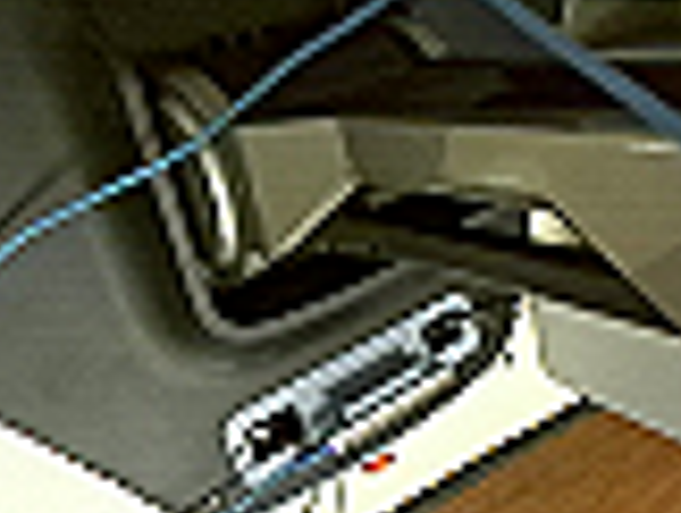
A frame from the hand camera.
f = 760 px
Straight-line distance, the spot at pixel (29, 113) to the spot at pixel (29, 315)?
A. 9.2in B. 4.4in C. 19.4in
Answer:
B
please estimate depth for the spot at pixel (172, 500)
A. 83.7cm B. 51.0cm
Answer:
B
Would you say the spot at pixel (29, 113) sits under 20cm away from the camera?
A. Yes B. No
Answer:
B
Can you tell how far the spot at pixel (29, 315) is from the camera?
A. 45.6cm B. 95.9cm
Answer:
A
